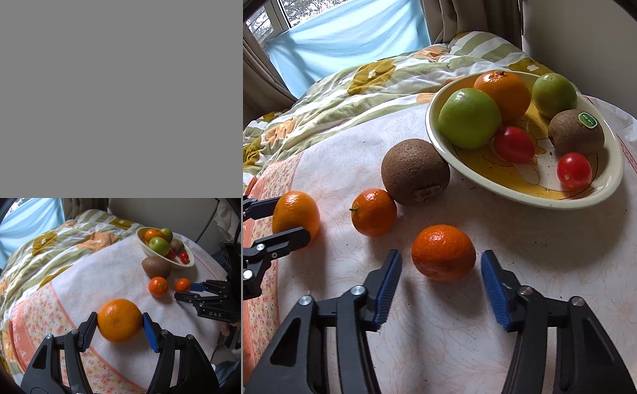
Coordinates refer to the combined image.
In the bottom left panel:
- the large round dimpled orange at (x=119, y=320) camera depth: 9.5 cm
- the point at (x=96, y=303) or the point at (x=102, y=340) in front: the point at (x=102, y=340)
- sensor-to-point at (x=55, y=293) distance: 15.0 cm
